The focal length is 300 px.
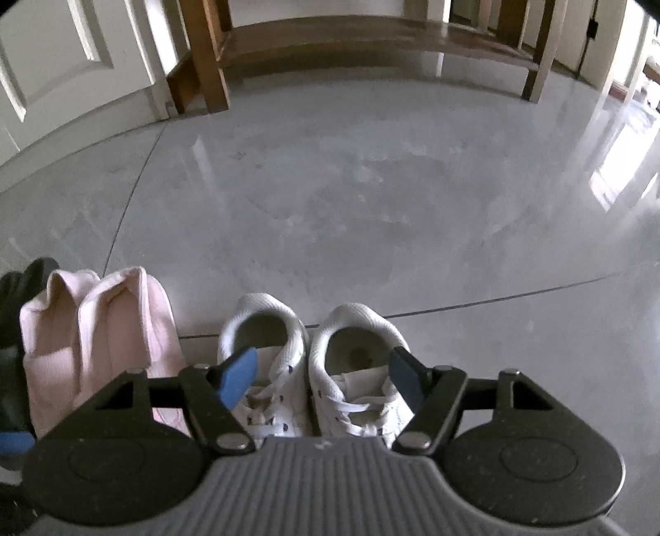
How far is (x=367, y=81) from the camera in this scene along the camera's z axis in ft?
1.621

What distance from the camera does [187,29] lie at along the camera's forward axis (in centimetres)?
31.8

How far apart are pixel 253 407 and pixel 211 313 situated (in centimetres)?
11.5

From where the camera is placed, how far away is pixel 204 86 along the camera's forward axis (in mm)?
412

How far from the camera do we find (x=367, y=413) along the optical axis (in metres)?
0.166

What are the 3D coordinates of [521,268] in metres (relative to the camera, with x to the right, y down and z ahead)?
(0.202, -0.008, 0.271)

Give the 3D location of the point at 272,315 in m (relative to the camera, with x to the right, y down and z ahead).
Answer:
(-0.034, 0.025, 0.200)

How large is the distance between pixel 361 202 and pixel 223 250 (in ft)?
0.497

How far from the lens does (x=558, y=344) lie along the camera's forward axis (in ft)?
0.742

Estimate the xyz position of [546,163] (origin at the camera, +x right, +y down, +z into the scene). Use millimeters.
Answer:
(347, -178, 367)

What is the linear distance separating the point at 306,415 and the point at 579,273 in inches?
12.94

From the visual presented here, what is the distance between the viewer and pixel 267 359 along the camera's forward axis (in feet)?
0.601

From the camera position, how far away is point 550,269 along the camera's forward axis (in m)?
0.269

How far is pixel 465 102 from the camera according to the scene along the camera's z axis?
45.5cm

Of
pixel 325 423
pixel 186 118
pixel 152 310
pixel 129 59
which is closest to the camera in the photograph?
pixel 325 423

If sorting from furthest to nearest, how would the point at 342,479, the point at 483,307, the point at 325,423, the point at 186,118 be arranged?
the point at 186,118 → the point at 483,307 → the point at 325,423 → the point at 342,479

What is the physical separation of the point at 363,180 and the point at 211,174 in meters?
0.191

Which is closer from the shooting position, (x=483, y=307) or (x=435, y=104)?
(x=483, y=307)

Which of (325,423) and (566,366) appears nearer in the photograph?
(325,423)

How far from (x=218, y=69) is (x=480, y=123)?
0.436 meters

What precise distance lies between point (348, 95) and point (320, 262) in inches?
13.78

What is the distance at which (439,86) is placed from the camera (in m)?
0.493

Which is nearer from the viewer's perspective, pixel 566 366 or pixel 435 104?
pixel 566 366
